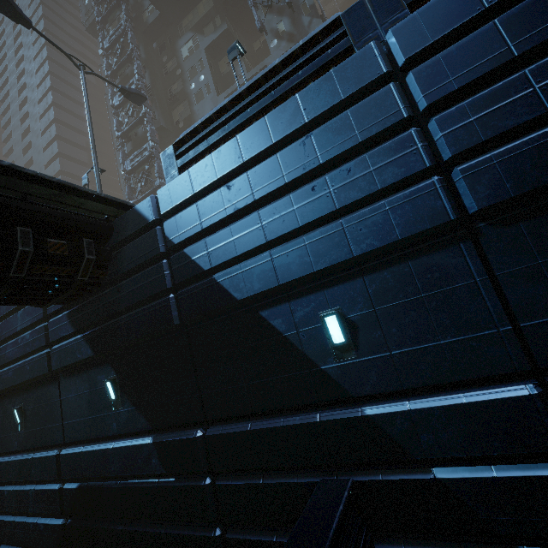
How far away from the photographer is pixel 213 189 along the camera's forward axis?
6.48 meters

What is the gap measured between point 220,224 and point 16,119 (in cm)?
6377

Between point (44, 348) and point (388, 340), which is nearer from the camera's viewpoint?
point (388, 340)

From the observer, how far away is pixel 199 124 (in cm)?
726

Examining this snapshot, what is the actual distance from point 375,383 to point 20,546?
1339 centimetres

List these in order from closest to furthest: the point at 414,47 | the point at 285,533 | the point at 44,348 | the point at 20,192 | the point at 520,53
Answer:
the point at 520,53 → the point at 414,47 → the point at 285,533 → the point at 20,192 → the point at 44,348

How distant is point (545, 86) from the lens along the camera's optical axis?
12.1ft

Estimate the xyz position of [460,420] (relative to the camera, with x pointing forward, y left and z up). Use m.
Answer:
(3.85, -2.62, -2.07)

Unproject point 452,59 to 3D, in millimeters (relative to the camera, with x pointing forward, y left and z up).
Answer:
(4230, -2756, 3312)

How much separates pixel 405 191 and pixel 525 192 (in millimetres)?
1486

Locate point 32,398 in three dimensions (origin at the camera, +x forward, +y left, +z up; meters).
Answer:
(9.80, 8.65, -4.45)

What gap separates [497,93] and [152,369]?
8686 mm

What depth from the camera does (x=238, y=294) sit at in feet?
18.9

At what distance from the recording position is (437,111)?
4.44 meters

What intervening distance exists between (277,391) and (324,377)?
3.37 ft

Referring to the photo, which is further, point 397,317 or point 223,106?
point 223,106

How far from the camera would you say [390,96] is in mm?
4617

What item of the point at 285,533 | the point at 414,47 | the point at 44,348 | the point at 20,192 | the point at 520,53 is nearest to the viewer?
the point at 520,53

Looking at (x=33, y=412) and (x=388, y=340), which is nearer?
(x=388, y=340)

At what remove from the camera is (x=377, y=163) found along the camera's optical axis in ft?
15.2

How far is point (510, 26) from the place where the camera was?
3.92 m

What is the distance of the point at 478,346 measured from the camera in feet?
13.1

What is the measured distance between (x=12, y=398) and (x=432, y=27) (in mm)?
16453
